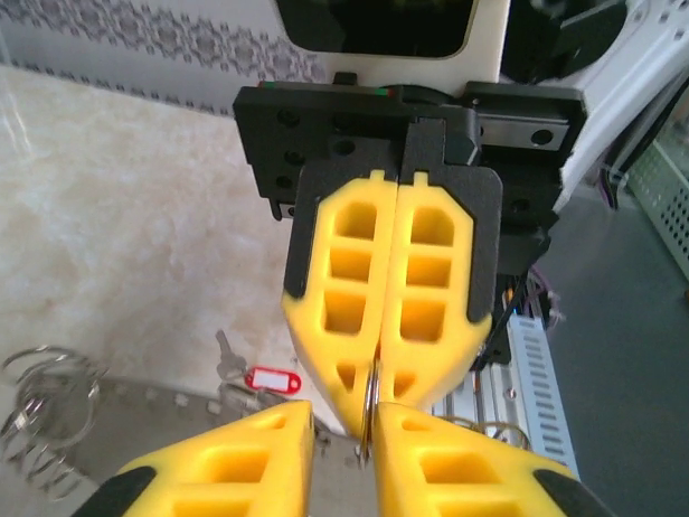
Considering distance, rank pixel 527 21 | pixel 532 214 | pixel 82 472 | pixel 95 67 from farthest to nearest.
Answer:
pixel 95 67, pixel 82 472, pixel 527 21, pixel 532 214

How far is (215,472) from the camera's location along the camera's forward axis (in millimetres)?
73

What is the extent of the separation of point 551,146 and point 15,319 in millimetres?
433

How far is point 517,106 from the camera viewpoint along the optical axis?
12.8cm

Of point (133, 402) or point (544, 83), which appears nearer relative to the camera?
point (544, 83)

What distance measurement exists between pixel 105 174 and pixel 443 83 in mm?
510

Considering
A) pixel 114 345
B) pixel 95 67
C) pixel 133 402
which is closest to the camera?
pixel 133 402

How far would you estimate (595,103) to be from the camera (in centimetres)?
35.3

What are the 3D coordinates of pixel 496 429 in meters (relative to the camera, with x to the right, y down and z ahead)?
(0.134, 0.151, 0.386)

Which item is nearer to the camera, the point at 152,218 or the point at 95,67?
the point at 152,218

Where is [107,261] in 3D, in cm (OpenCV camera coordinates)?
(-23.7, 0.3, 43.7)

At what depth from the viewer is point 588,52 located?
209 mm

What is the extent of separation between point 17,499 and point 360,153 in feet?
1.107

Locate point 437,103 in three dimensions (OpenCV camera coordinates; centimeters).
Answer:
(2.8, -4.7, 13.3)

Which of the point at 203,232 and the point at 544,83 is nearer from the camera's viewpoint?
the point at 544,83

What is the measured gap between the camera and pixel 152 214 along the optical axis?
0.495 m

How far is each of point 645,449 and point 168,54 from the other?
0.795 metres

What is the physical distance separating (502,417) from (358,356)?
0.351m

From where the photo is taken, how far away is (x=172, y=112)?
65.0 centimetres

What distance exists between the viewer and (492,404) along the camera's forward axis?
1.332 feet

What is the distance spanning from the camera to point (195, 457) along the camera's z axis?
0.068 meters

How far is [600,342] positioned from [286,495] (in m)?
0.515

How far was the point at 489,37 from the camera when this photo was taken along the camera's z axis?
0.111m
